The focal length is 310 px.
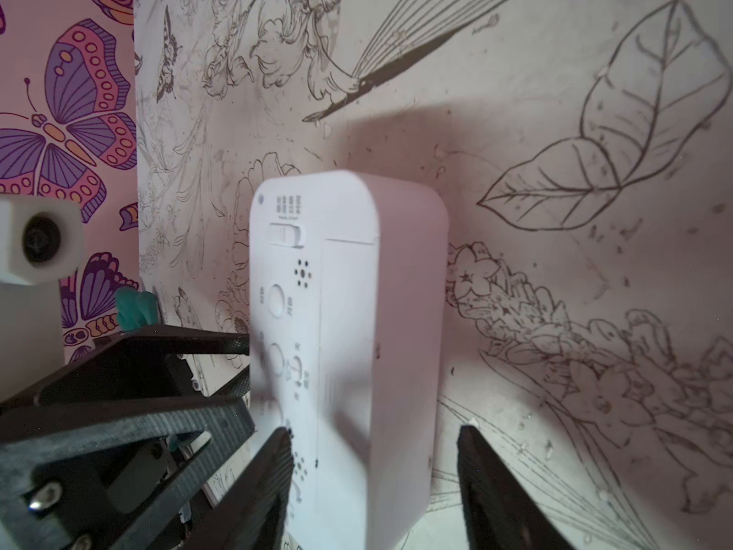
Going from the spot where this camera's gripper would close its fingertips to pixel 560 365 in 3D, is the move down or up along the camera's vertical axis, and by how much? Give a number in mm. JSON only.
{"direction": "up", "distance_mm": 22}

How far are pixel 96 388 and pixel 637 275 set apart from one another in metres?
0.215

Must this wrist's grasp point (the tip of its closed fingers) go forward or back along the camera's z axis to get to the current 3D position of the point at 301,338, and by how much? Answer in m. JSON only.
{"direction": "forward", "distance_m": 0.017}

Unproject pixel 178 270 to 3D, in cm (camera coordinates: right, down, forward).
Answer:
(-20.7, -0.5, 34.6)

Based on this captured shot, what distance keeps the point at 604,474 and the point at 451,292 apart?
70 millimetres

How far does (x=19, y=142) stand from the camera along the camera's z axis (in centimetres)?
41.5

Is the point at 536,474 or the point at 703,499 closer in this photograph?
the point at 703,499

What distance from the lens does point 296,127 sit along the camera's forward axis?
0.604 ft

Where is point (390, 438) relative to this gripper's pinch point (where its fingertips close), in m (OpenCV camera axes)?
(0.005, 0.002, 0.007)

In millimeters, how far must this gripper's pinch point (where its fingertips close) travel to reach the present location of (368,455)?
4

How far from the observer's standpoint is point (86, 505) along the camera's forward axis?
0.113 meters

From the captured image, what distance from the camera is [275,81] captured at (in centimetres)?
19.5

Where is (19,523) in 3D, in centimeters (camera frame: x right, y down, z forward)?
(-10.7, 7.1, 9.9)

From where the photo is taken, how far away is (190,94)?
0.955ft

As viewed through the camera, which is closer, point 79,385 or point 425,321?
point 425,321

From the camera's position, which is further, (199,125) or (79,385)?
(199,125)

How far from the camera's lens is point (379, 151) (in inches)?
5.61

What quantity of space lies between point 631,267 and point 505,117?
59 millimetres

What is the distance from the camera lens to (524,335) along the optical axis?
0.106 metres

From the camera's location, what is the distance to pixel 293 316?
116 millimetres

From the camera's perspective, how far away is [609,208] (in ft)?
0.285

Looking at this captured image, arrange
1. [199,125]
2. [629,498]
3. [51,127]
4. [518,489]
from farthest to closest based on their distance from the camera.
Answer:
[51,127]
[199,125]
[629,498]
[518,489]

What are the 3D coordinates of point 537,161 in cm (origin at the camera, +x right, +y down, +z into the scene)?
(5.6, -3.5, 9.9)

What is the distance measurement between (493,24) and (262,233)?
0.363 ft

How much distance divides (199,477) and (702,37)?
0.196 meters

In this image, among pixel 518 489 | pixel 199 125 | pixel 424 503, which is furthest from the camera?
pixel 199 125
